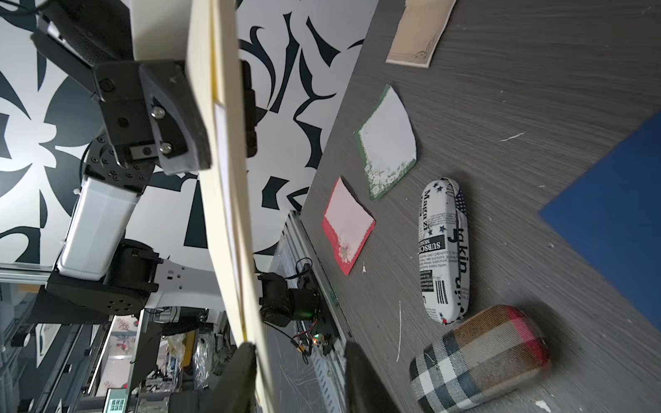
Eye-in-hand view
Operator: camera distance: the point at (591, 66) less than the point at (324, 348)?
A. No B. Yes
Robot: B.
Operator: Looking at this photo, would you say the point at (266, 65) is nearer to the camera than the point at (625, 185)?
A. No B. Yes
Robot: A.
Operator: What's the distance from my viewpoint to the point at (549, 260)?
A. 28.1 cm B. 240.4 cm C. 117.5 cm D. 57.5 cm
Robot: A.
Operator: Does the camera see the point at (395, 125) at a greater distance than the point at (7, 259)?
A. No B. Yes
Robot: A.
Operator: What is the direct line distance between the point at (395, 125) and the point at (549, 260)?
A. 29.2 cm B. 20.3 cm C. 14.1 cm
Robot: A.
